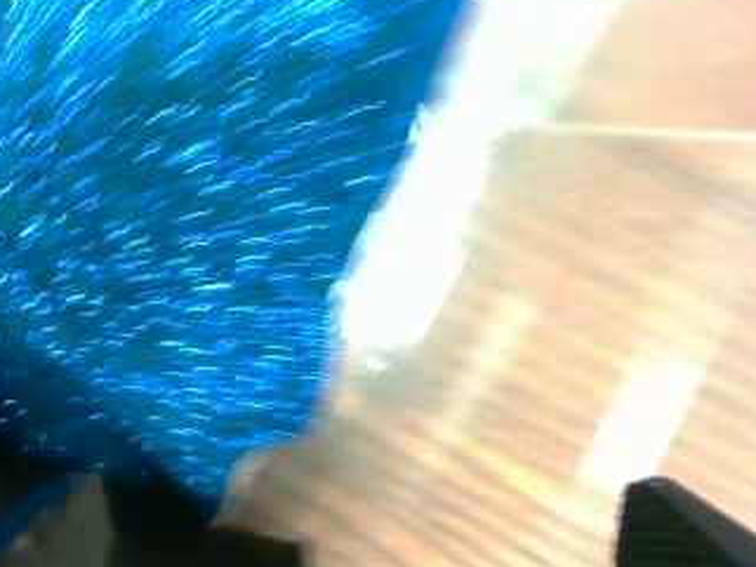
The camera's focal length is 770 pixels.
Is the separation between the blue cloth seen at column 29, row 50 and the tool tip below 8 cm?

nope

